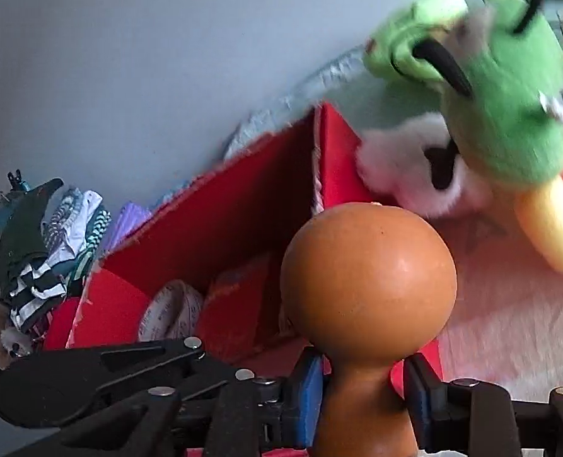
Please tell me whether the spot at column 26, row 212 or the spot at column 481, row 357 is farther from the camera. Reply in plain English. In this photo, of the spot at column 26, row 212 and the spot at column 481, row 357, the more distant one is the spot at column 26, row 212.
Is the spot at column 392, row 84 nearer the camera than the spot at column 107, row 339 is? No
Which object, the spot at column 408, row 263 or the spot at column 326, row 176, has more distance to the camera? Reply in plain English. Between the spot at column 408, row 263 and the spot at column 326, row 176, the greater distance from the camera belongs to the spot at column 326, row 176.
